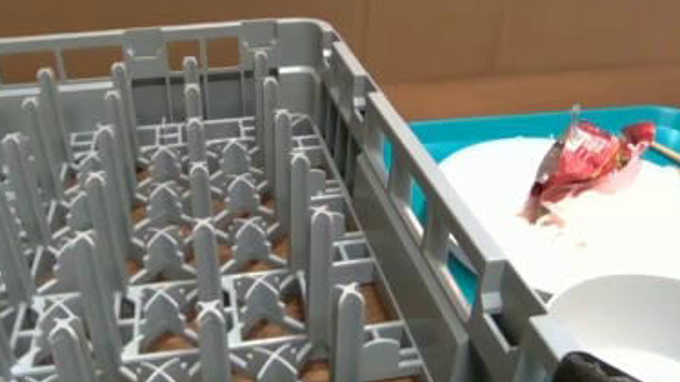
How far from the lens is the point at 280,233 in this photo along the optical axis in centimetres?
37.9

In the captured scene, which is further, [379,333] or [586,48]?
[586,48]

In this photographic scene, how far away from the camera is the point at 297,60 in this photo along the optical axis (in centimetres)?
47.4

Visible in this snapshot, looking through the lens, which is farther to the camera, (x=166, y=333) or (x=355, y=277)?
(x=355, y=277)

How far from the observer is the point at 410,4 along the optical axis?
58.7 centimetres

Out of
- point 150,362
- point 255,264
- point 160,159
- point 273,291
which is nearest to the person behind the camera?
point 150,362

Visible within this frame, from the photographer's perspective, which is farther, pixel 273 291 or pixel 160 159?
pixel 160 159

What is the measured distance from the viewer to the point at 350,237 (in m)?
0.37

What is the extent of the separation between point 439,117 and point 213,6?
0.23 metres

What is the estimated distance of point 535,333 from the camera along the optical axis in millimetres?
200

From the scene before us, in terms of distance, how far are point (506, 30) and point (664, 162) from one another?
21.2 cm

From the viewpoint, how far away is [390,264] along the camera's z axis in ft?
1.08

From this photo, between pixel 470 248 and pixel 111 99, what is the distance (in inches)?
11.66

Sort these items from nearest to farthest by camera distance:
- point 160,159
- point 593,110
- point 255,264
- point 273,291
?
1. point 273,291
2. point 255,264
3. point 160,159
4. point 593,110

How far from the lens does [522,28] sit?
632mm

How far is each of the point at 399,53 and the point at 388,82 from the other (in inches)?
1.24

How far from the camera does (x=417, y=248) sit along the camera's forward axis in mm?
290

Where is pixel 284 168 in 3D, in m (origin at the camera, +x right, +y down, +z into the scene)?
(-0.034, -0.014, 0.350)

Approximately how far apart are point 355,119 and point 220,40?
0.542 feet

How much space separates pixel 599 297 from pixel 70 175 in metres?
0.35

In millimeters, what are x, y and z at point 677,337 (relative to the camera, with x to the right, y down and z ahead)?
(159, 69, 302)

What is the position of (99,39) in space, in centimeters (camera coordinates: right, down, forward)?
(-18.9, -11.9, 44.1)

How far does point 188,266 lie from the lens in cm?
34.3
